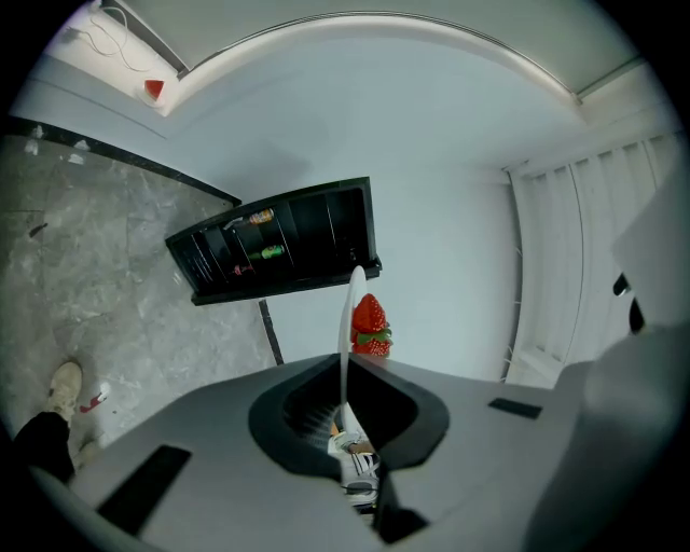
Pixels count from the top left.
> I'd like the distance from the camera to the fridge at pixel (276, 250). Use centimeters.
~83.4 centimeters
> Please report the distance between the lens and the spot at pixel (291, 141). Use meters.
~0.691 meters
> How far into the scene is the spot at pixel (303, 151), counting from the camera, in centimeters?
~79.5 centimeters
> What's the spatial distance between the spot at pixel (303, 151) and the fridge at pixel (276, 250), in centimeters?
~60.2 centimeters
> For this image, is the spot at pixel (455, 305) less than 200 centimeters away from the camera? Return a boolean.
True
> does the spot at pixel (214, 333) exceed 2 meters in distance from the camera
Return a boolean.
False
